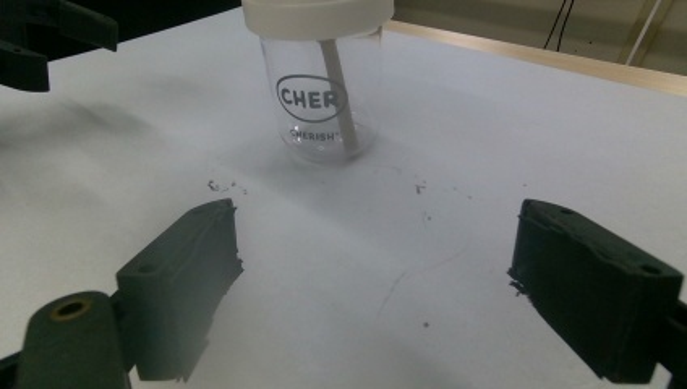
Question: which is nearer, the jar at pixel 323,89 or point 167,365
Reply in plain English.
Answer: Looks like point 167,365.

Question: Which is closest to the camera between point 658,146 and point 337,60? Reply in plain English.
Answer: Point 337,60 is closer.

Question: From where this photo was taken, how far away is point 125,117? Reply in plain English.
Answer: 306 millimetres.

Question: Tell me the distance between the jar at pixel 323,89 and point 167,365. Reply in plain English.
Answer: Just about 160 millimetres.

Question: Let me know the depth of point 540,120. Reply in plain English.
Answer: 261 millimetres or so.

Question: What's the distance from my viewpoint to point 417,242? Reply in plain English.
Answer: 183 millimetres or so.

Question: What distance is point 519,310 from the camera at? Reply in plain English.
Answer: Its depth is about 152 millimetres.

